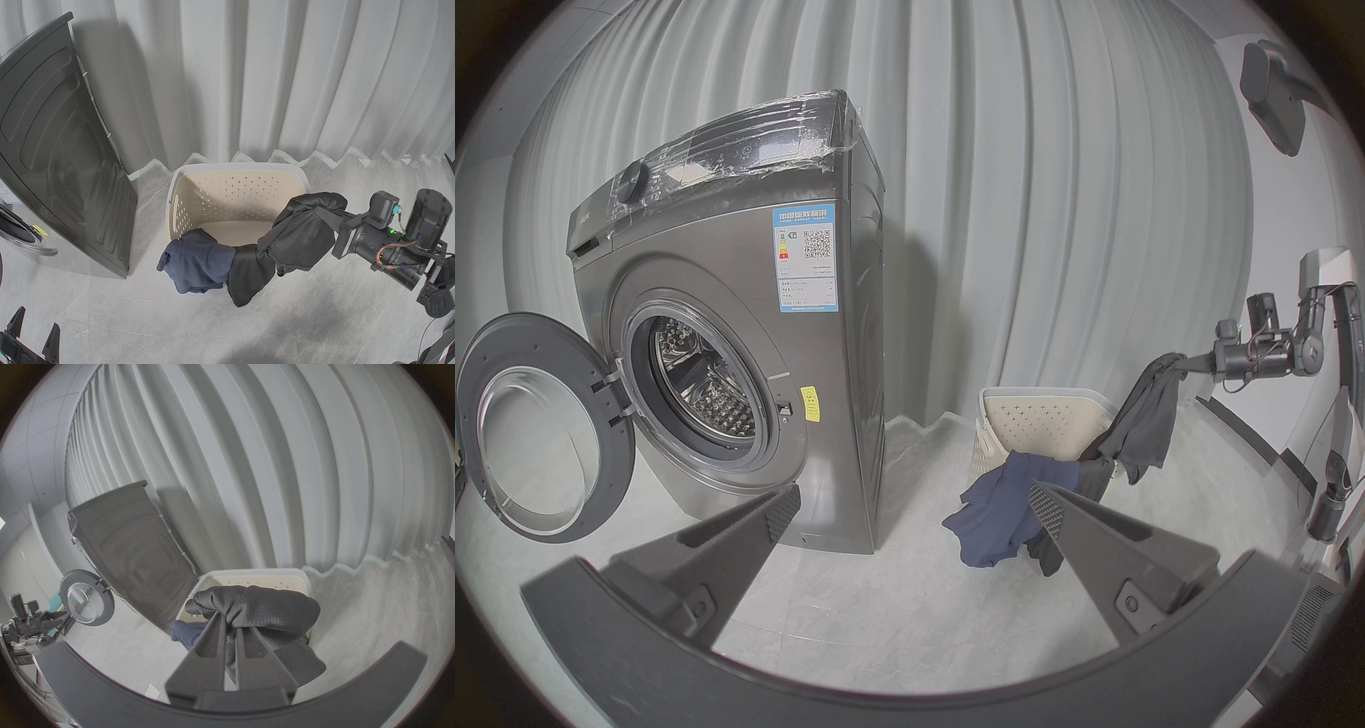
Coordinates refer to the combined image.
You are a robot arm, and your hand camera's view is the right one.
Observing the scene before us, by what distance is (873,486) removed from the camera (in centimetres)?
48.0

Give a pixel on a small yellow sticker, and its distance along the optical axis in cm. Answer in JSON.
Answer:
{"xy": [810, 402], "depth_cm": 30.3}

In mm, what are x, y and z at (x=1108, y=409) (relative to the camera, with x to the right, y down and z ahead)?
(532, 122, 544)

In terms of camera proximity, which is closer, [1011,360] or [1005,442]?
[1005,442]

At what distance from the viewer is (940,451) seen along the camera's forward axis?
0.874m

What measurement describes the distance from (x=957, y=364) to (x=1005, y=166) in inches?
28.26

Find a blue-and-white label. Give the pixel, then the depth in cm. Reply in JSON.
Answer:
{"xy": [806, 255], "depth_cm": 22.7}

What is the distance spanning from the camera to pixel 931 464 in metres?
0.819

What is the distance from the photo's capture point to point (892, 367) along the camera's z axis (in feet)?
2.971

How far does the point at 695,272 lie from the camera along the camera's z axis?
0.232m

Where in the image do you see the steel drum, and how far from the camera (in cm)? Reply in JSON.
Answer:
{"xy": [697, 379], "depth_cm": 55.0}

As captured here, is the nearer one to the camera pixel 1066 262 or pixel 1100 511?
pixel 1100 511

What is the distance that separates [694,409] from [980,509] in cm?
65.3

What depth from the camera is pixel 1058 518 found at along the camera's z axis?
0.243ft

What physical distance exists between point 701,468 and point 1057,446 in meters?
0.940

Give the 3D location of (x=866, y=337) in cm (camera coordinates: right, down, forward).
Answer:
(-6.7, -4.0, 37.7)

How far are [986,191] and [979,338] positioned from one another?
1.657ft

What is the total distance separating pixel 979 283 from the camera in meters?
0.803

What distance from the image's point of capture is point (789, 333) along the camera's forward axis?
264mm

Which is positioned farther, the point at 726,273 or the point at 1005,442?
the point at 1005,442
